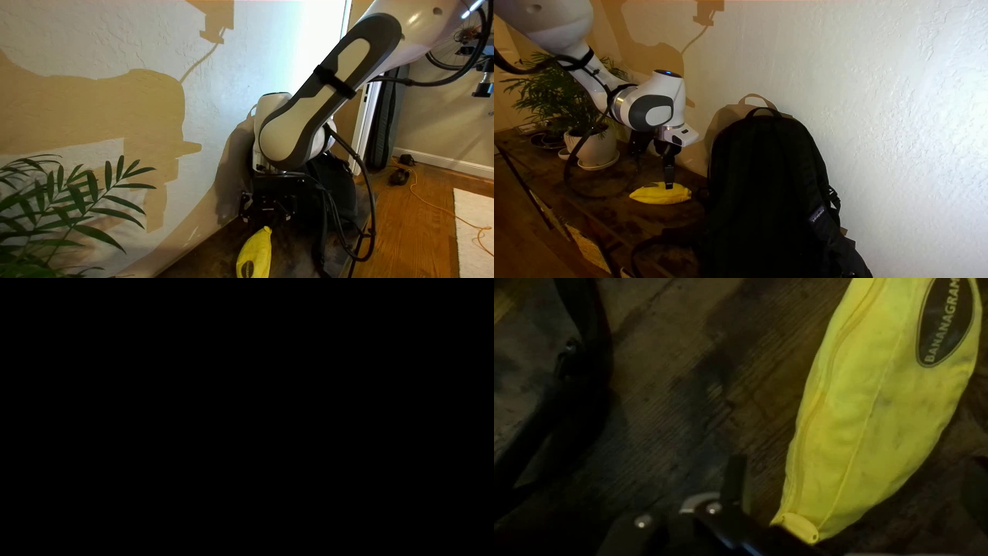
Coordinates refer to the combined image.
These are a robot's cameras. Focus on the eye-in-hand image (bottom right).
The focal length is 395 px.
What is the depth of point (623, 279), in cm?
23.7
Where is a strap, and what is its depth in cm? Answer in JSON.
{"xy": [578, 302], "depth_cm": 23.3}
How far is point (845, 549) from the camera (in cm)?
28.9
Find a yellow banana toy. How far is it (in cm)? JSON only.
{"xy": [884, 405], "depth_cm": 21.0}
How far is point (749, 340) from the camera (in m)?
0.250
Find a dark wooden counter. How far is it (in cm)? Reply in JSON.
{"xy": [679, 367], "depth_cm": 25.2}
